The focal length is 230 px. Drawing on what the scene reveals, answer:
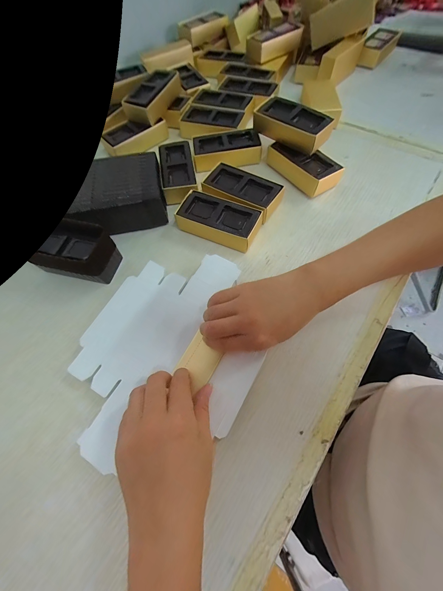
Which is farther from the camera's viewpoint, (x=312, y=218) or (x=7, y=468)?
(x=312, y=218)

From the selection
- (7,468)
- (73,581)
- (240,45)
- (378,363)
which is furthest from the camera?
(240,45)

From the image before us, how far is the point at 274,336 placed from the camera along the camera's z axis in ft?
0.70

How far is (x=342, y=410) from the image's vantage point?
0.24 meters

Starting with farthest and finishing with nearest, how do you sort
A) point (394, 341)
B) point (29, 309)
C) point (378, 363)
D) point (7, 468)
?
1. point (394, 341)
2. point (378, 363)
3. point (29, 309)
4. point (7, 468)

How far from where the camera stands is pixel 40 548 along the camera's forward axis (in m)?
0.21

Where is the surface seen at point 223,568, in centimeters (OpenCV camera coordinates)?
(0.2, 23.1, 19.8)

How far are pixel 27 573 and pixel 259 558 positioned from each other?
0.20 m

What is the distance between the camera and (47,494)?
0.739 feet

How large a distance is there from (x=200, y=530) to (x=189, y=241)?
30.9 cm

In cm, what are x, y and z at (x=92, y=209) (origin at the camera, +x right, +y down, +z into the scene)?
(-17.6, -11.7, 32.0)

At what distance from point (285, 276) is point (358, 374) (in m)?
0.14

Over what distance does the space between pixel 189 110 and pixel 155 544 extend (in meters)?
0.59

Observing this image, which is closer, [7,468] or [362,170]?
[7,468]

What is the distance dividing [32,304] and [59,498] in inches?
9.15

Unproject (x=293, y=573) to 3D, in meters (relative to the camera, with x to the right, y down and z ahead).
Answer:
(0.126, 0.485, 0.407)

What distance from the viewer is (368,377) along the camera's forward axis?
37.4 cm

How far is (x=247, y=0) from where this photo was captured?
689 millimetres

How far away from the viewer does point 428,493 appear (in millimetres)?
168

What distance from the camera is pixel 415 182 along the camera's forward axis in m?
0.37

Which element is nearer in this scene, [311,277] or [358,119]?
[311,277]

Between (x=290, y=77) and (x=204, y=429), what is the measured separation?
0.71m

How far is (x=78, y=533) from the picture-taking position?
21.2 centimetres
